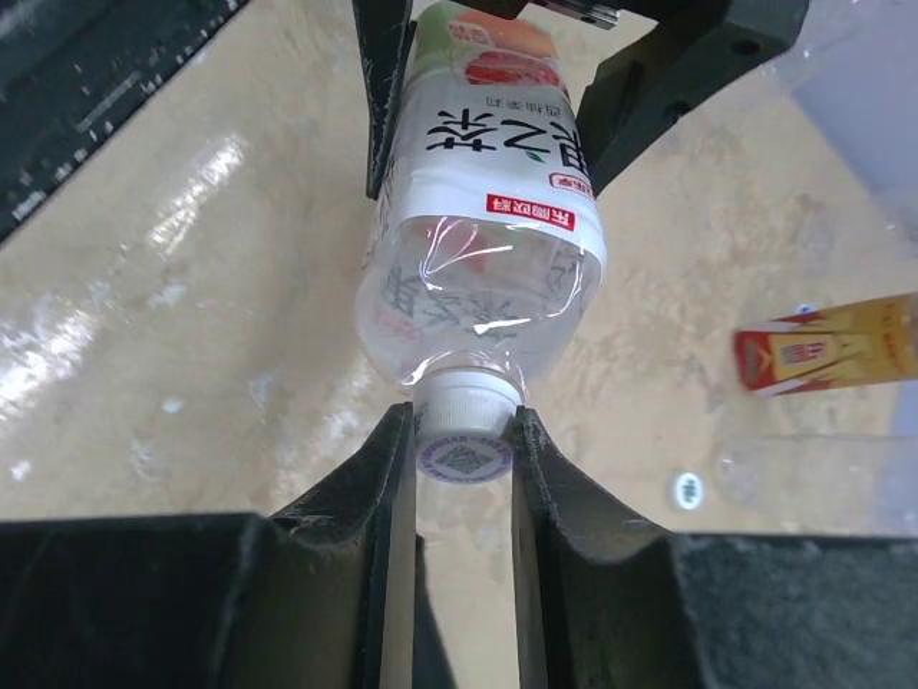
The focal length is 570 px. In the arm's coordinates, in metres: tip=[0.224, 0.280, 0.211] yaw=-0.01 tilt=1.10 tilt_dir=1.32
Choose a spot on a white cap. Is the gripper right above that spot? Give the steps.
White cap: at (464, 405)
Spot straight below the gripper: (465, 421)
Gap right in the picture ≈ -0.004 m
Gap up in the picture ≈ 0.003 m
Picture right, in the arm's axes = (cos(yaw), sin(yaw)) = (cos(-0.01), sin(-0.01)) = (1.000, -0.010)
Picture up, in the arm's axes = (-sin(yaw), cos(yaw)) = (0.010, 1.000)
Move = gap right · picture right + gap up · picture up = -0.004 · (1.000, -0.010) + 0.003 · (0.010, 1.000) = (-0.004, 0.003) m
New position = tip + move = (0.224, 0.280) + (-0.004, 0.003) = (0.220, 0.283) m
Length of the move = √((-0.004)² + 0.003²) = 0.005 m
Lined up (within 0.02 m)? 0.005 < 0.02, so yes
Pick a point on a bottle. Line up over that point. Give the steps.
Bottle: at (485, 264)
Spot straight below the gripper: (465, 421)
Gap right in the picture ≈ 0.006 m
Gap up in the picture ≈ 0.043 m
Picture right, in the arm's axes = (cos(yaw), sin(yaw)) = (cos(-0.01), sin(-0.01)) = (1.000, -0.010)
Picture up, in the arm's axes = (-sin(yaw), cos(yaw)) = (0.010, 1.000)
Move = gap right · picture right + gap up · picture up = 0.006 · (1.000, -0.010) + 0.043 · (0.010, 1.000) = (0.006, 0.043) m
New position = tip + move = (0.224, 0.280) + (0.006, 0.043) = (0.230, 0.323) m
Length of the move = √(0.006² + 0.043²) = 0.043 m
Lined up before moving (within 0.02 m)? 0.043 ≥ 0.02, so no
